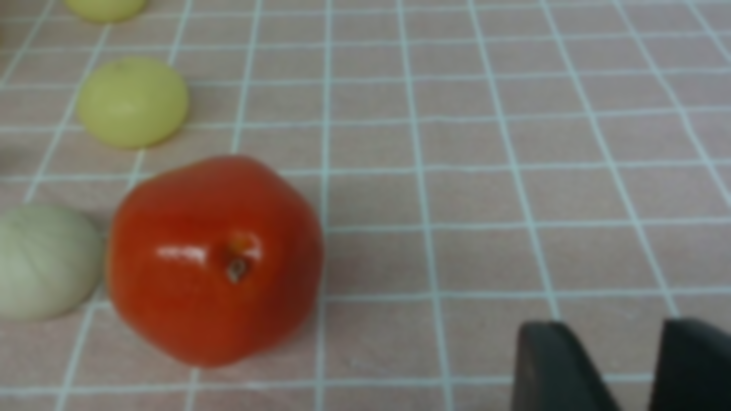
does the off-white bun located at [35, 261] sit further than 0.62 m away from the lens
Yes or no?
no

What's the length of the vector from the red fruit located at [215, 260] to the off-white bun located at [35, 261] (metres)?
It comes to 0.097 m.

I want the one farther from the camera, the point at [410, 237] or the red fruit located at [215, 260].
It's the point at [410, 237].

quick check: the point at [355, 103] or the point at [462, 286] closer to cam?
The point at [462, 286], it seems.

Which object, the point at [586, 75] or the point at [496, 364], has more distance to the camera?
The point at [586, 75] is farther.

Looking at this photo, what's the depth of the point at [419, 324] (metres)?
That's 0.280 m.

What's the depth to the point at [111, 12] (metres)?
Its depth is about 0.443 m.

